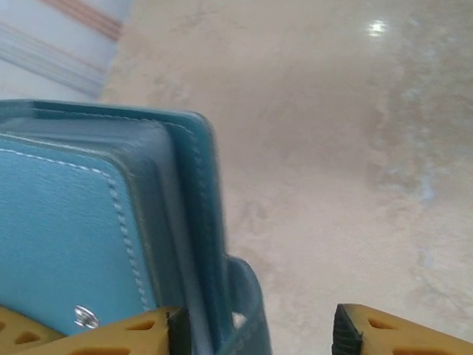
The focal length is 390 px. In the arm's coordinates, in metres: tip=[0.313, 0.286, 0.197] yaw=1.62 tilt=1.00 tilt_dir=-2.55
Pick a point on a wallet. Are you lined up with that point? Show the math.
Wallet: pixel (88, 204)
Where the gripper would land if lowered vertically: (461, 322)
Offset right in the picture ≈ -0.013 m
Offset up in the picture ≈ 0.024 m
Picture right, in the arm's axes = (cos(yaw), sin(yaw)) = (cos(1.62), sin(1.62)) = (-0.049, 0.999)
Picture up, in the arm's axes = (-sin(yaw), cos(yaw)) = (-0.999, -0.049)
Move = offset right × picture right + offset up × picture up = -0.013 × (-0.049, 0.999) + 0.024 × (-0.999, -0.049) = (-0.023, -0.014) m
New position = tip + move = (0.313, 0.286) + (-0.023, -0.014) = (0.290, 0.272) m
Length of the move = √((-0.023)² + (-0.014)²) = 0.027 m
Lined up (within 0.02 m)? 0.027 ≥ 0.02, so no
